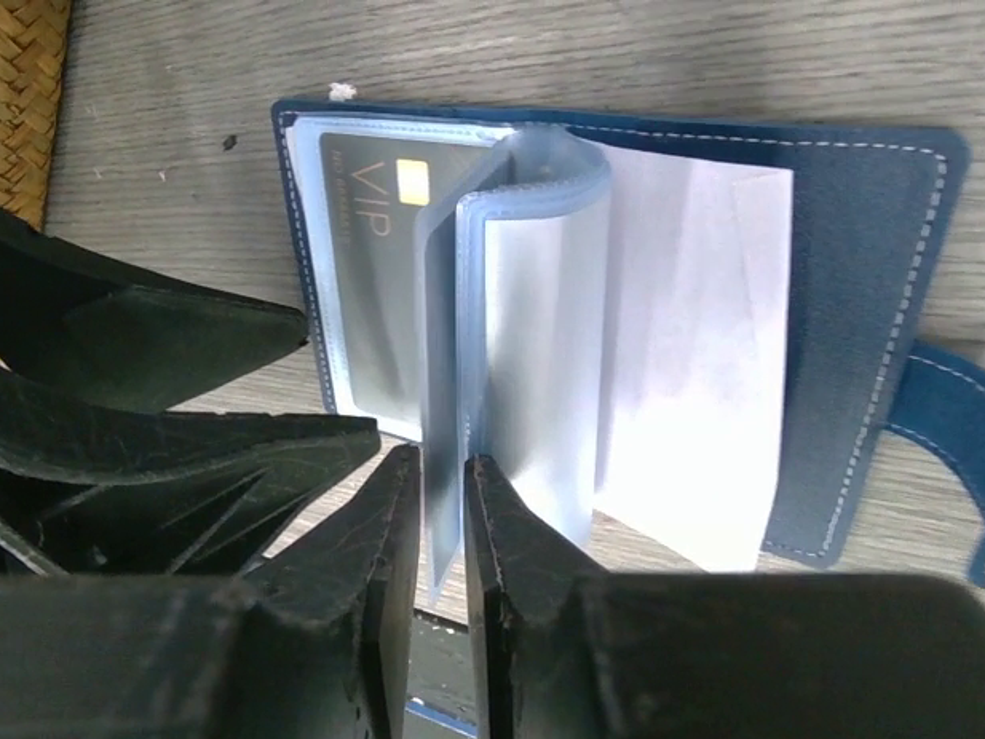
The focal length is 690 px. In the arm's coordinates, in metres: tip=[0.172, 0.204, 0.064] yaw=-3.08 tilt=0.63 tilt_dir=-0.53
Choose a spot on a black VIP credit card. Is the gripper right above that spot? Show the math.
Black VIP credit card: at (387, 174)
Going straight down, the gripper lands at: (439, 463)
Gap right in the image ≈ -0.041 m
Gap up in the image ≈ 0.048 m
Image right, in the arm's axes = (cos(yaw), sin(yaw)) = (cos(-3.08), sin(-3.08)) = (-0.998, -0.062)
Image up, in the arm's axes = (-sin(yaw), cos(yaw)) = (0.062, -0.998)
Move = gap right × image right + gap up × image up = -0.041 × (-0.998, -0.062) + 0.048 × (0.062, -0.998) = (0.044, -0.045) m
New position = tip + move = (0.172, 0.204) + (0.044, -0.045) = (0.216, 0.159) m
Distance to move = √(0.044² + (-0.045)²) = 0.063 m
Lined up (within 0.02 m)? 0.063 ≥ 0.02, so no
